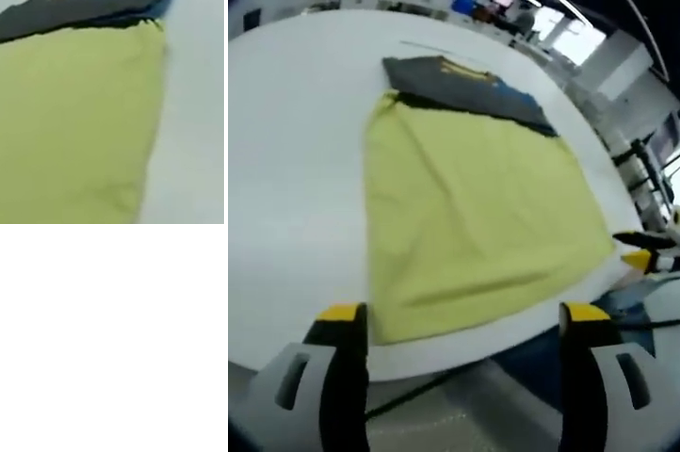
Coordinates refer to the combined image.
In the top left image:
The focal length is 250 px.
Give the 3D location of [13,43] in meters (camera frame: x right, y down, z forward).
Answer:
(-0.142, -0.104, 0.335)

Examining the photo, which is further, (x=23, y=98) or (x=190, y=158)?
(x=23, y=98)

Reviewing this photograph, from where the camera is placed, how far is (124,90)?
20.3cm

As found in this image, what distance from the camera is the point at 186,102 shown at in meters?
0.180

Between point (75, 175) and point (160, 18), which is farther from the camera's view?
point (160, 18)

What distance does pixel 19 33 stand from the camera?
346 millimetres

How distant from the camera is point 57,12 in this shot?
1.169 ft

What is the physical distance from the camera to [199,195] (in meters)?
0.131

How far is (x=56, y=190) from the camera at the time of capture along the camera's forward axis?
0.156 m

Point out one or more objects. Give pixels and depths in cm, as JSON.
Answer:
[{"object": "yellow garment", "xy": [47, 140], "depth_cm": 18.9}, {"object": "dark folded garment", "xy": [76, 4], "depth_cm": 35.5}]

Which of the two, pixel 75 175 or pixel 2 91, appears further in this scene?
pixel 2 91

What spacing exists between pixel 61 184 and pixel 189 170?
8.4cm

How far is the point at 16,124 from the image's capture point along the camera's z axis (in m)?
0.212

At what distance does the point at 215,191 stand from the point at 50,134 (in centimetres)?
12.9

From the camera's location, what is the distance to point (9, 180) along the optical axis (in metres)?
0.171

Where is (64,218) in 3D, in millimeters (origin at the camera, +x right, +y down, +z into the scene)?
(-28, 66, 141)

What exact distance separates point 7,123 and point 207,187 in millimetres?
179

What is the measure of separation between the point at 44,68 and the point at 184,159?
0.592ft
